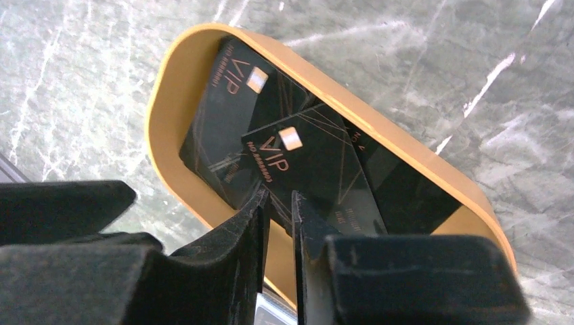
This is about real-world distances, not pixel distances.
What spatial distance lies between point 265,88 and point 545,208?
14.2 cm

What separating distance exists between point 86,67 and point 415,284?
0.303 meters

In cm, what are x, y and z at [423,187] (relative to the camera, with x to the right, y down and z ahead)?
(6.6, 1.3, 14.7)

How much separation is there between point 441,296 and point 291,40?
15.8cm

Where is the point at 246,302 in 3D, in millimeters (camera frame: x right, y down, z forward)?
(-12, 37, 77)

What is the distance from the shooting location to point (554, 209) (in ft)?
0.430

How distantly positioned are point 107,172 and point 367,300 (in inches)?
12.02

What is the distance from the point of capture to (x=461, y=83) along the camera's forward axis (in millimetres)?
134

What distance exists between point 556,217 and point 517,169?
1.07 inches

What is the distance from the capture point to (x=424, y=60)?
138 millimetres

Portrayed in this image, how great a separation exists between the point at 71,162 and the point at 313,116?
0.285m

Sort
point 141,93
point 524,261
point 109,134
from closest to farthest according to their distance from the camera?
1. point 524,261
2. point 141,93
3. point 109,134

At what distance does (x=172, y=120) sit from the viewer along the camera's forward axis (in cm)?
17.4

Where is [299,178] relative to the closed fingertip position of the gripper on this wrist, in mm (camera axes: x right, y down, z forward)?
(10, -10, 7)

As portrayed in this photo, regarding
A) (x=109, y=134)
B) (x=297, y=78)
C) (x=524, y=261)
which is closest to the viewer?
(x=297, y=78)

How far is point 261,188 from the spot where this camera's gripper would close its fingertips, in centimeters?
2.0

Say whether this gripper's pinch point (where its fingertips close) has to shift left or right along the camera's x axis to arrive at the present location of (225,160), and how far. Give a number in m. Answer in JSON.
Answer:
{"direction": "left", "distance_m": 0.033}

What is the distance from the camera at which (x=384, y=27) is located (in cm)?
14.2

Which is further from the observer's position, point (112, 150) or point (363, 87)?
point (112, 150)

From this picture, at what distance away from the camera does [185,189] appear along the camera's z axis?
0.177m

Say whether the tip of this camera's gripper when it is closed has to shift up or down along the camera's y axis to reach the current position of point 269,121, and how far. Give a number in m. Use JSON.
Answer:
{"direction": "up", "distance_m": 0.039}

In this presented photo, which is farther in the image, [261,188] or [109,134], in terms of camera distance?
[109,134]

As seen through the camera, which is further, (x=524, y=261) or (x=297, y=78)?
(x=524, y=261)

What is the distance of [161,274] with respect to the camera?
36mm

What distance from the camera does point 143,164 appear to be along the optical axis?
249mm

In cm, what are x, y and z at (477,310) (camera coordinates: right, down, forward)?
(1.8, 1.5, 2.9)

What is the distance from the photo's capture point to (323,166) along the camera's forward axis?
15.1 centimetres
